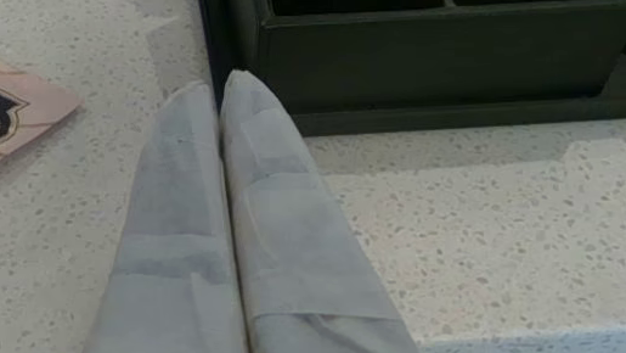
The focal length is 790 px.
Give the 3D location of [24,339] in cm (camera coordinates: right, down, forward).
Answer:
(-10.9, 6.2, 28.7)

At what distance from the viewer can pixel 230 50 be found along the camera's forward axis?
39.8 centimetres

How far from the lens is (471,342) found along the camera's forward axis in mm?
319

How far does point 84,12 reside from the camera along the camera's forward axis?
0.424 metres

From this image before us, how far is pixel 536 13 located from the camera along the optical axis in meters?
0.350

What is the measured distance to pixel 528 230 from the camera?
35.7 cm

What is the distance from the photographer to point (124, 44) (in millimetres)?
409

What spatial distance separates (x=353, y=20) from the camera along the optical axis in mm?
330

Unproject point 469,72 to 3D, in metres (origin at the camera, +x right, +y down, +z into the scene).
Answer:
(0.066, -0.046, 0.369)

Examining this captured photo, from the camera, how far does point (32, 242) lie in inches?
12.43

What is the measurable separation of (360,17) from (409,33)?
2.3cm

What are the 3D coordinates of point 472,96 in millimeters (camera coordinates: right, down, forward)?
(69, -37, 383)

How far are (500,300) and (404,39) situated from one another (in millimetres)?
111

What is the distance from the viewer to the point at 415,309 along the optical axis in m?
0.323
